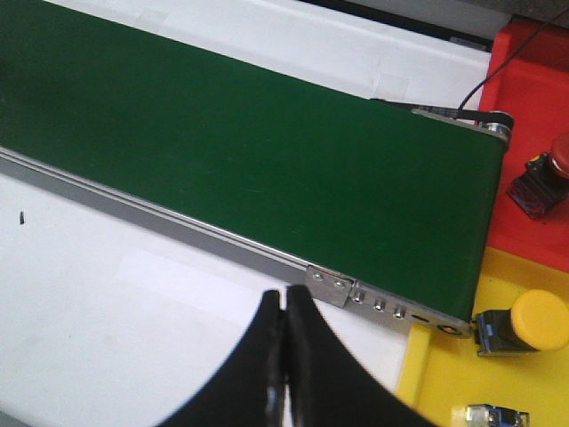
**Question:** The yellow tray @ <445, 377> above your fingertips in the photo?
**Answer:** No.

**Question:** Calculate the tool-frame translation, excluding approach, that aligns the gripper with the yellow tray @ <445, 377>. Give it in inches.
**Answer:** The in-plane displacement from the gripper axis to the yellow tray @ <445, 377> amounts to 4.7 in right and 6.5 in down.

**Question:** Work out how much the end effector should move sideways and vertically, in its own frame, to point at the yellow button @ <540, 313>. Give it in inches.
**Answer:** It's 6.2 in right and 3.5 in down in the gripper's frame.

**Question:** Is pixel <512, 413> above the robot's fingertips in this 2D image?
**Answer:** No.

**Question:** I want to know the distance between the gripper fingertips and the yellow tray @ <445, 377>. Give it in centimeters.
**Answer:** Estimated at 26.1 cm.

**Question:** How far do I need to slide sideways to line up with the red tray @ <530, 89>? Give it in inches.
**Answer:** 9.8 in right or so.

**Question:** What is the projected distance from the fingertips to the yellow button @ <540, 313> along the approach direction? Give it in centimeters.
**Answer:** Still 13.0 cm.

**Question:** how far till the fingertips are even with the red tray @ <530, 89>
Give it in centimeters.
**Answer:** Approx. 35.4 cm.

